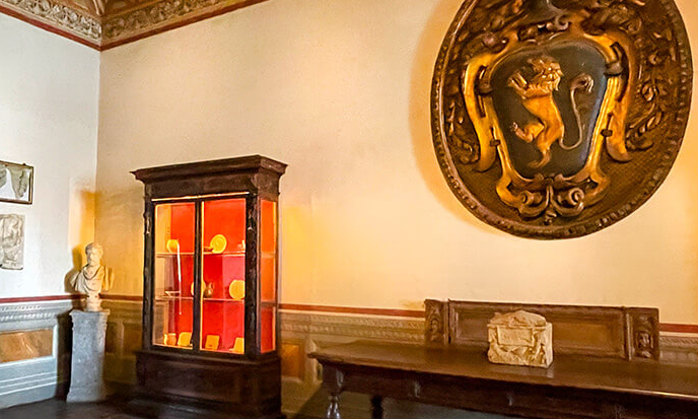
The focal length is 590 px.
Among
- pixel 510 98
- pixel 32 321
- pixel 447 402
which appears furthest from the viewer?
pixel 32 321

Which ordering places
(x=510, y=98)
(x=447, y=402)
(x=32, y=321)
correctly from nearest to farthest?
(x=447, y=402) → (x=510, y=98) → (x=32, y=321)

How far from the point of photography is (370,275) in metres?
5.31

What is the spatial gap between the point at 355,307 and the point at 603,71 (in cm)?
264

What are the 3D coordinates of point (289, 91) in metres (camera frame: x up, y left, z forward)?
(1.15, 0.60, 5.78)

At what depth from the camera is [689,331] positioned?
4.44 metres

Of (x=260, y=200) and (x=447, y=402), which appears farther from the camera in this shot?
(x=260, y=200)

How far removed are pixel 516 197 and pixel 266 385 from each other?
262cm

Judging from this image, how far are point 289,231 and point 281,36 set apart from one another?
1.96 meters

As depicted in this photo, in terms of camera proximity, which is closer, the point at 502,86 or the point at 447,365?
the point at 447,365

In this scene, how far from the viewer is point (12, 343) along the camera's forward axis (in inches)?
224

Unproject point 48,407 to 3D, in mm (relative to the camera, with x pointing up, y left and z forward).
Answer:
(-2040, 3078, 5634)

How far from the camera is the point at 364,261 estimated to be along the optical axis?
5336 mm

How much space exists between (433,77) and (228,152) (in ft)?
7.07

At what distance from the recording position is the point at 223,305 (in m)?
5.46

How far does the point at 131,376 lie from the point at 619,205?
4.96 m

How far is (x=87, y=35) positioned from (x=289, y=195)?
3.39 meters

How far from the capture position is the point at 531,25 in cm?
491

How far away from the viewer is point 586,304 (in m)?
4.67

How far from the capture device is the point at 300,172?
565cm

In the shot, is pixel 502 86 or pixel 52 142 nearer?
pixel 502 86

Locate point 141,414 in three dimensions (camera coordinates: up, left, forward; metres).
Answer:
(-2.00, 2.02, 5.51)

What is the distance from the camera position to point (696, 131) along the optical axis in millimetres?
4499
